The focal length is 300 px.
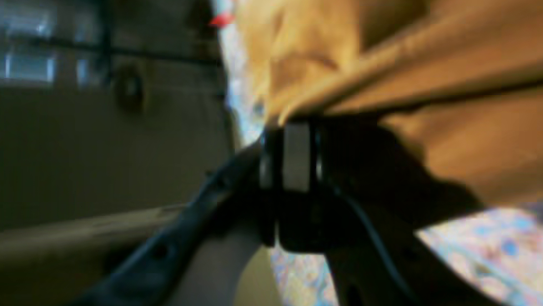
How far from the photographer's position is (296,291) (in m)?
0.655

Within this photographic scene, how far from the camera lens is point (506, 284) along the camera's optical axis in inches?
12.48

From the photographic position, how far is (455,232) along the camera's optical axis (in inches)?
14.45

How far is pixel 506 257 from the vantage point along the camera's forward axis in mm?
319

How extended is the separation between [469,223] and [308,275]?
1.173ft

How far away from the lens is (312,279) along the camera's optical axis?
0.610m

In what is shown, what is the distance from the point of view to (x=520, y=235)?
30.8 centimetres

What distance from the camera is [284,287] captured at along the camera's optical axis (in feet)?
2.290

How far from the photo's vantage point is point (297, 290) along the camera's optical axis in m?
0.655

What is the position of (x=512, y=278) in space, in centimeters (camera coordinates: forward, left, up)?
(31.3, -26.9, -14.0)

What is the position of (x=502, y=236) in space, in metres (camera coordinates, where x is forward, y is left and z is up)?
(0.322, -0.264, -0.095)

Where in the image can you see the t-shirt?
(488, 36)
